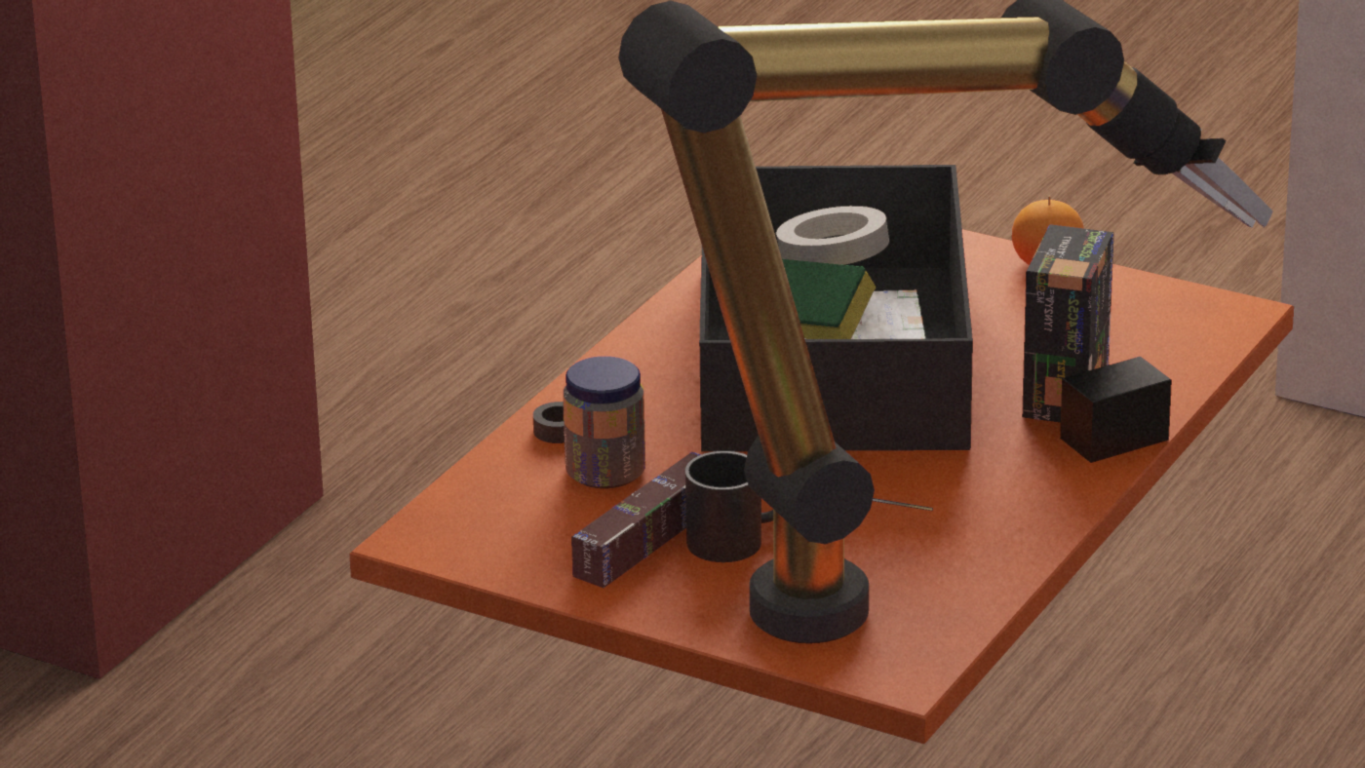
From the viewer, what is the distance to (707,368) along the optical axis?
396.7 centimetres

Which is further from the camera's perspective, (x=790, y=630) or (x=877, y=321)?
(x=877, y=321)

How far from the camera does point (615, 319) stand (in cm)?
614.7

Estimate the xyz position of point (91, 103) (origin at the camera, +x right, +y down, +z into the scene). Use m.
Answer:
(-0.712, -0.337, 5.004)

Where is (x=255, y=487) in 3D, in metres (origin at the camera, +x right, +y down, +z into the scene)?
(-0.568, 0.138, 5.542)

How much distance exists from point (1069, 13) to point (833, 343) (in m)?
0.454

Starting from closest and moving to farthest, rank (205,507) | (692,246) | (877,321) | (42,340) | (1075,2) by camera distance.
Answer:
1. (877,321)
2. (42,340)
3. (205,507)
4. (692,246)
5. (1075,2)

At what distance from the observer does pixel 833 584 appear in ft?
12.174

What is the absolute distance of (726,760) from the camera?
5134 mm

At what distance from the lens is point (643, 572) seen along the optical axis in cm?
382.0

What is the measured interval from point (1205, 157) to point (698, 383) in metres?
0.646

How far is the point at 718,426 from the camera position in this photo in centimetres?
399.8

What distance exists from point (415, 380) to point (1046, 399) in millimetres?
2086

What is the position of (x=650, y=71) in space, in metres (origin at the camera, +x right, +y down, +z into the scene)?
(-0.026, -0.256, 3.403)

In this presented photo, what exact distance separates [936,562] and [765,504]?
190mm

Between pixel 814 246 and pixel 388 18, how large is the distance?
3.085 meters

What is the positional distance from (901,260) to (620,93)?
2.550m

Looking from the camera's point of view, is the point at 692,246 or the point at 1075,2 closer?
the point at 692,246

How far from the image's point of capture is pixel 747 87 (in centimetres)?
341.3

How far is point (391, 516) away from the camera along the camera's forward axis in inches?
222.88

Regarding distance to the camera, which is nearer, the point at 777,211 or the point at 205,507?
the point at 777,211

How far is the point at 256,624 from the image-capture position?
5426 mm

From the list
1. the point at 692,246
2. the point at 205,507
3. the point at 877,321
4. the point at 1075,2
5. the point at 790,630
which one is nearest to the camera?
the point at 790,630
